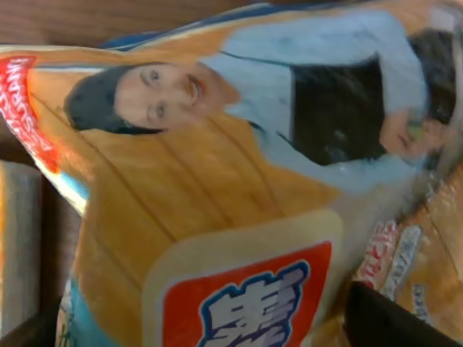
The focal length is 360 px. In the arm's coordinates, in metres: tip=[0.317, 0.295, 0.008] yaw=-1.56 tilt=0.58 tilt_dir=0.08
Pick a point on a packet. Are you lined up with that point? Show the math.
Packet: at (262, 148)
Going straight down, the gripper lands at: (202, 323)
Offset right in the picture ≈ 0.012 m
Offset up in the picture ≈ 0.038 m
Picture right, in the arm's axes = (cos(yaw), sin(yaw)) = (cos(-1.56), sin(-1.56)) = (0.011, -1.000)
Picture up, in the arm's axes = (-sin(yaw), cos(yaw)) = (1.000, 0.011)
Move = offset right × picture right + offset up × picture up = 0.012 × (0.011, -1.000) + 0.038 × (1.000, 0.011) = (0.038, -0.012) m
Target = tip + move = (0.317, 0.295) + (0.038, -0.012) = (0.355, 0.283) m
Length of the move = √(0.038² + (-0.012)²) = 0.040 m
Lined up (within 0.02 m)? 0.040 ≥ 0.02, so no
